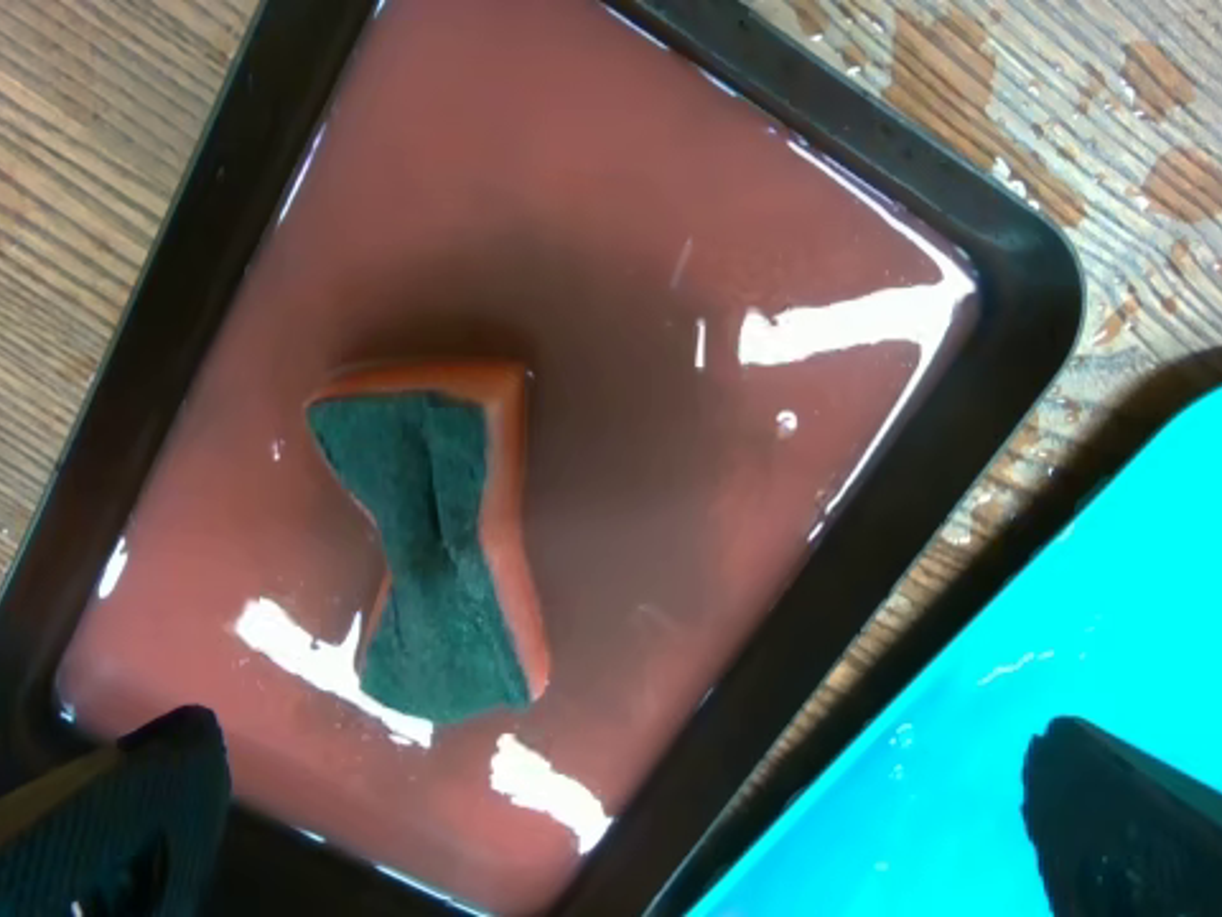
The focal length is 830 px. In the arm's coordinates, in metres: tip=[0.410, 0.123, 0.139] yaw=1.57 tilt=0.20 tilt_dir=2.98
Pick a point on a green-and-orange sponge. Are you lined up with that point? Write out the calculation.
Green-and-orange sponge: at (423, 574)
Going straight down, the gripper lands at: (611, 451)
Error right in the image ≈ -0.038 m
Error up in the image ≈ -0.008 m
Image right, in the arm's axes = (cos(yaw), sin(yaw)) = (cos(1.57), sin(1.57)) = (0.001, 1.000)
Image up, in the arm's axes = (-sin(yaw), cos(yaw)) = (-1.000, 0.001)
Move = error right × image right + error up × image up = -0.038 × (0.001, 1.000) + (-0.008) × (-1.000, 0.001) = (0.008, -0.038) m
Goal = tip + move = (0.410, 0.123) + (0.008, -0.038) = (0.418, 0.085) m
Distance to move = √(0.008² + (-0.038)²) = 0.039 m
Lined up (within 0.02 m)? 0.039 ≥ 0.02, so no
